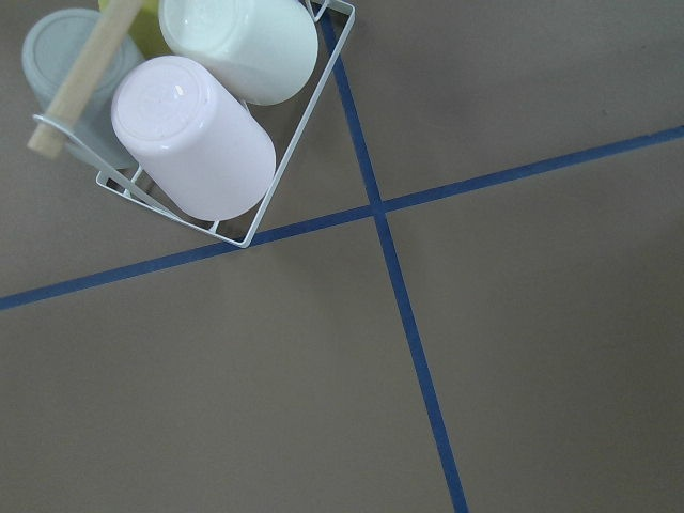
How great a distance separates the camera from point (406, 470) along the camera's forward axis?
370mm

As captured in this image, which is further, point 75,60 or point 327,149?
point 327,149

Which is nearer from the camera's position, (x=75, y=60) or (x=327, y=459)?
(x=75, y=60)

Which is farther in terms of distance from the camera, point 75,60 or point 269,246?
point 269,246

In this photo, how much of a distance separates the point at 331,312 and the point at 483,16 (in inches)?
11.31

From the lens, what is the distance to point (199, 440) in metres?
0.38

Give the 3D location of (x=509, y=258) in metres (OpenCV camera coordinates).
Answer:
(0.132, -0.001, 0.395)

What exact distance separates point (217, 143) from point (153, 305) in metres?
0.18

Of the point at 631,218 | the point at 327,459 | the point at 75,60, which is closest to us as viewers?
the point at 75,60

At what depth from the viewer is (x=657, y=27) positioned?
0.43 m

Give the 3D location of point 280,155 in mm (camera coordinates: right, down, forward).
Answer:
(-51, -86, 412)

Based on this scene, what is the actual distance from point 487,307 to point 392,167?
13.6cm

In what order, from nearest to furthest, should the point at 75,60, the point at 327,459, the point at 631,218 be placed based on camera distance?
1. the point at 75,60
2. the point at 327,459
3. the point at 631,218

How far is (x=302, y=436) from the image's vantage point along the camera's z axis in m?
0.38

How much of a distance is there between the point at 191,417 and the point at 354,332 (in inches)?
5.49

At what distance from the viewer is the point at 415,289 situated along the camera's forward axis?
0.39 meters

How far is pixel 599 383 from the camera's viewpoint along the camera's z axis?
377mm

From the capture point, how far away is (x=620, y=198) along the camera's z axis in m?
0.40

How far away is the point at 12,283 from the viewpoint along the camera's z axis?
1.312 ft

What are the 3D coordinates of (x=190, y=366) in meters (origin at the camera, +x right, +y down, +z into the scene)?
(-0.118, 0.083, 0.386)

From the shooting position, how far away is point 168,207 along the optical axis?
40.6cm

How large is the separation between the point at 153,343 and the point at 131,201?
0.387 ft

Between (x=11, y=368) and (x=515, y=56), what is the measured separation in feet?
1.59
